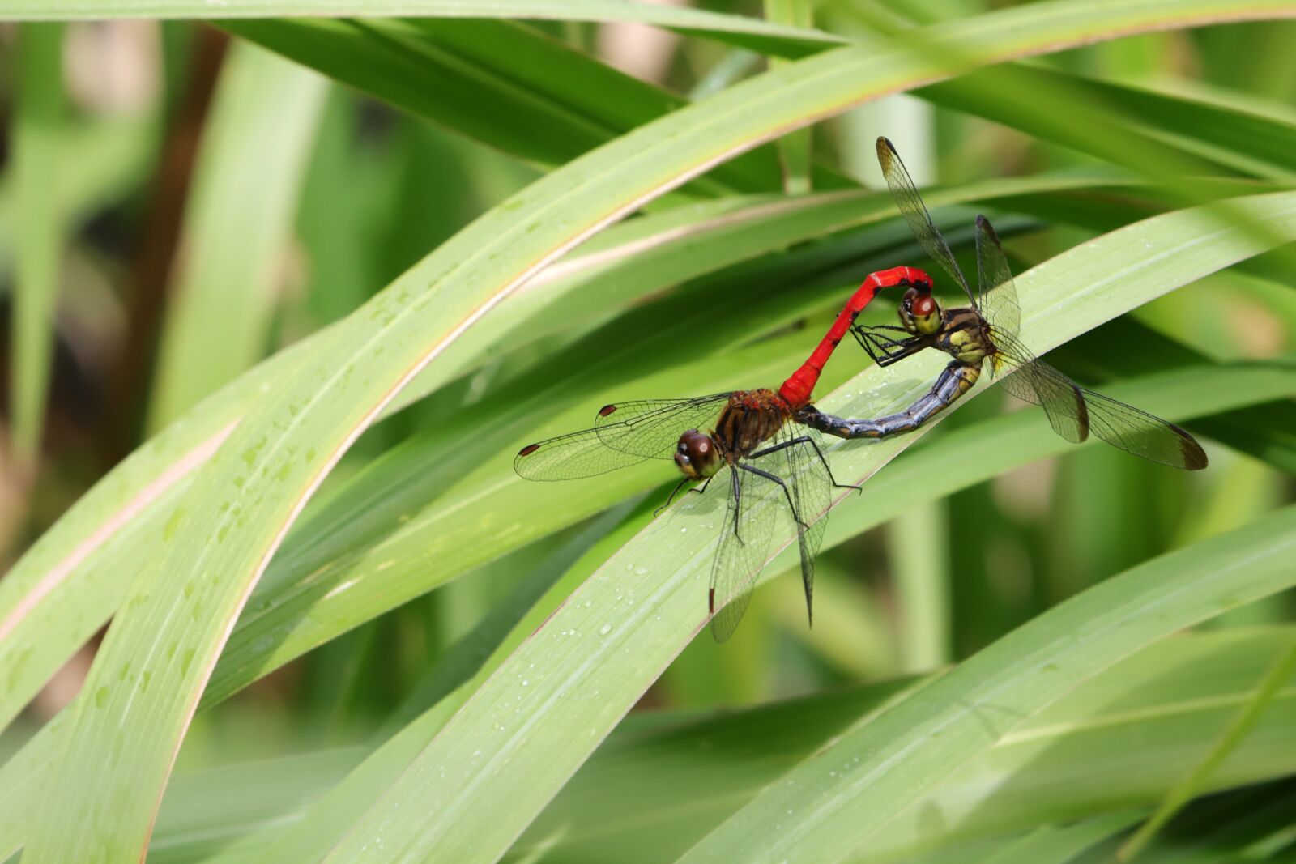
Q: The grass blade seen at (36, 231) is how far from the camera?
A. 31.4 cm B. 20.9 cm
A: B.
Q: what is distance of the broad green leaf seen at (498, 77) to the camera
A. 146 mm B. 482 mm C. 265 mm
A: A.
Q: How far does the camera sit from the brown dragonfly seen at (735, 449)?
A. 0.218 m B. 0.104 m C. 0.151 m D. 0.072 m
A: C.
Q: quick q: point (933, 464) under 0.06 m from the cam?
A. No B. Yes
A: A.
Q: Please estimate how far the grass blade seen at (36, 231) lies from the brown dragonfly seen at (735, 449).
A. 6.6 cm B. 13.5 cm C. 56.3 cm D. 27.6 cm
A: B.
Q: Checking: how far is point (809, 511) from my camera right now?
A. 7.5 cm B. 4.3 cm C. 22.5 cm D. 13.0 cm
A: D.
